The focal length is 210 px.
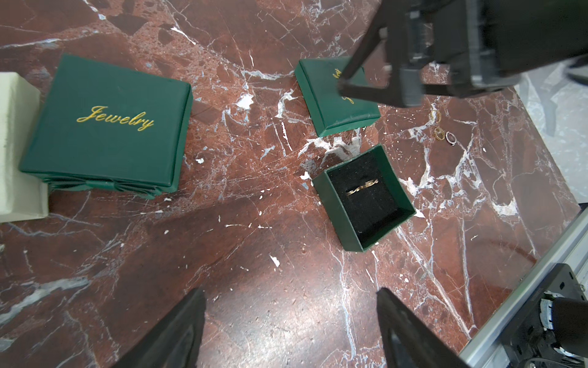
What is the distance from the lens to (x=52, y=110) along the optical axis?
0.138 m

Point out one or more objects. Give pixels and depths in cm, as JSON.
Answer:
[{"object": "small green lift-off lid box", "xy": [363, 197], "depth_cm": 22.5}]

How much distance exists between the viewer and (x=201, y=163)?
0.195m

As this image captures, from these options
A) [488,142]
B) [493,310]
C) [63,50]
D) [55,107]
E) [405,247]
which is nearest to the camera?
[55,107]

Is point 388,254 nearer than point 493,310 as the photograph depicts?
Yes

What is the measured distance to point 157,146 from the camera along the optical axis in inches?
6.04

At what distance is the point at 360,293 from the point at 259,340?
10.9 centimetres

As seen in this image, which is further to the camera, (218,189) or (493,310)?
(493,310)

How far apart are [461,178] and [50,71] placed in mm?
485

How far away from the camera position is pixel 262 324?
180mm

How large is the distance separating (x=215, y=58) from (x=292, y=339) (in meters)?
0.275

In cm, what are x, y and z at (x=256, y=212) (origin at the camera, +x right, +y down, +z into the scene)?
(-3.5, 2.7, 20.1)

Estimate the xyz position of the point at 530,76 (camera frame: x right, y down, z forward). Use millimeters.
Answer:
(521, -218, 451)

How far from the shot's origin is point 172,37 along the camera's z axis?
215 mm

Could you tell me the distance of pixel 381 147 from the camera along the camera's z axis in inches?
8.90

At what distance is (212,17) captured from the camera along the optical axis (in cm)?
23.6

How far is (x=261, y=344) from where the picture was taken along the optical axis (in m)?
0.176

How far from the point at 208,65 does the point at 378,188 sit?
225mm
